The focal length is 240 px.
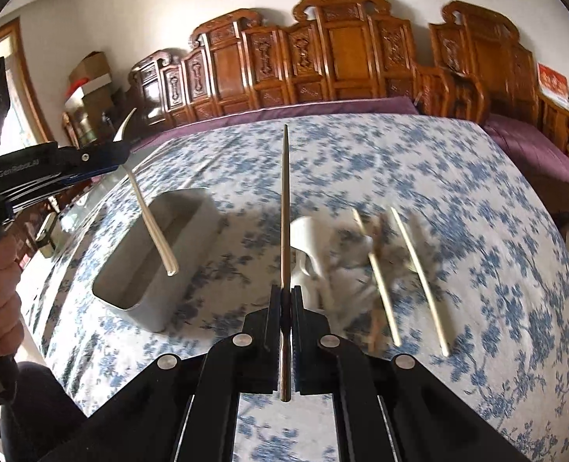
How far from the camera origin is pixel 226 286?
26.9cm

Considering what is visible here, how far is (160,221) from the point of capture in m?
0.37

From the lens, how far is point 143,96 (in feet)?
4.77

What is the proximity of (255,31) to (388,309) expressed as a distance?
4.855 feet

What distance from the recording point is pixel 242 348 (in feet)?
0.23

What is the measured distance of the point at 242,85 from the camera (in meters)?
1.22

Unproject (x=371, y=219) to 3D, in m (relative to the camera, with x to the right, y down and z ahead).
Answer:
(0.112, -0.015, 0.297)

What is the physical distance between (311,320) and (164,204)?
0.36 m

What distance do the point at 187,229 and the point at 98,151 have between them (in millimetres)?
164

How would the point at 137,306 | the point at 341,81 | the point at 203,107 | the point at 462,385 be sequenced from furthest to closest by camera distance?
the point at 203,107
the point at 341,81
the point at 137,306
the point at 462,385

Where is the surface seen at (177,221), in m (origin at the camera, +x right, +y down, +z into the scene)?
(-0.182, -0.017, 0.384)

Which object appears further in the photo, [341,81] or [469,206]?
[341,81]

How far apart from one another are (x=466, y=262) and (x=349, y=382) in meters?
0.25

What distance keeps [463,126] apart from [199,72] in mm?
1489

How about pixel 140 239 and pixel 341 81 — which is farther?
pixel 341 81

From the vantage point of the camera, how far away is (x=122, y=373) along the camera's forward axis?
19.9 centimetres

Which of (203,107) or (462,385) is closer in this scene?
(462,385)

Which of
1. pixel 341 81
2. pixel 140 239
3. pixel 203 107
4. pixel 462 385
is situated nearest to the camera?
pixel 462 385

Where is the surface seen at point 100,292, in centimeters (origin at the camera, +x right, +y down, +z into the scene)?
(-24.8, 8.2, 24.7)

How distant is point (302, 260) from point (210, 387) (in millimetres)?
211

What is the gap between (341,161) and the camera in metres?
0.42

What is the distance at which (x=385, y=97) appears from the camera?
3.362 ft

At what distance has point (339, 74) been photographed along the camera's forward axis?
1.03 m
